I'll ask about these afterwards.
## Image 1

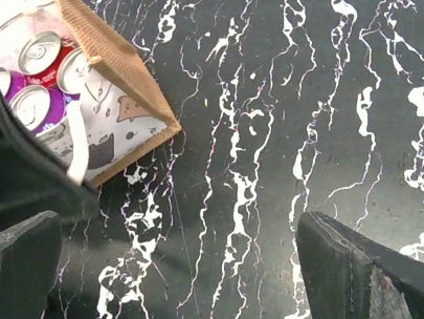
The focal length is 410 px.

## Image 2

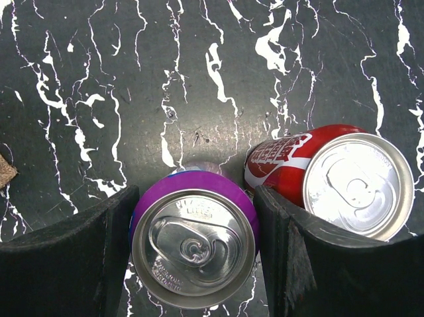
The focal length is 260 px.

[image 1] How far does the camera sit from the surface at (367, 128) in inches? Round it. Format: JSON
{"estimate_in": 15}
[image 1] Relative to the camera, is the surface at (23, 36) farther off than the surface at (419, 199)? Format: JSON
{"estimate": true}
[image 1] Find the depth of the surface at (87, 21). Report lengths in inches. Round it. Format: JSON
{"estimate_in": 15}
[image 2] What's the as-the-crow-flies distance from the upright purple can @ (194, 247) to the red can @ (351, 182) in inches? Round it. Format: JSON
{"estimate_in": 3}
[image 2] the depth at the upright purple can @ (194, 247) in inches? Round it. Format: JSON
{"estimate_in": 4}
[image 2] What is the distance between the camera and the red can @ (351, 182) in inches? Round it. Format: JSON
{"estimate_in": 5}
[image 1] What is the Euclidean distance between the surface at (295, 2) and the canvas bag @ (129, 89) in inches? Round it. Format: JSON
{"estimate_in": 9}
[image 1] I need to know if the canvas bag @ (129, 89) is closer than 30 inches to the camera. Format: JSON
{"estimate": true}
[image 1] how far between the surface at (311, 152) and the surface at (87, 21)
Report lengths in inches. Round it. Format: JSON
{"estimate_in": 10}
